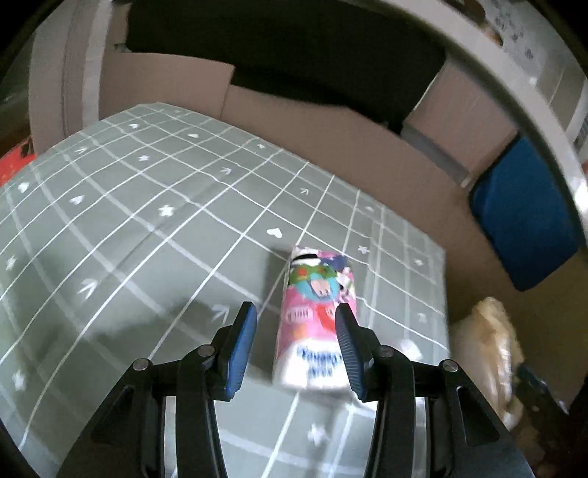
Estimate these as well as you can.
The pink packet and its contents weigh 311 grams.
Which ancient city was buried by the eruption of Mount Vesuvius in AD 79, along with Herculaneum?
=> Pompeii
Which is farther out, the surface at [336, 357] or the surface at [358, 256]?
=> The surface at [358, 256].
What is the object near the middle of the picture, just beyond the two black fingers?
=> It is a small pink packet with a colourful printed design.
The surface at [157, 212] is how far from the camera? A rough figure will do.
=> 173 mm.
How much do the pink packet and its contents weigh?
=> 311 grams
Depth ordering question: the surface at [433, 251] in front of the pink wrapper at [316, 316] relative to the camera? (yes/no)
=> No.
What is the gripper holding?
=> Nothing, as far as can be seen
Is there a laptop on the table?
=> No, there is no laptop on the table.
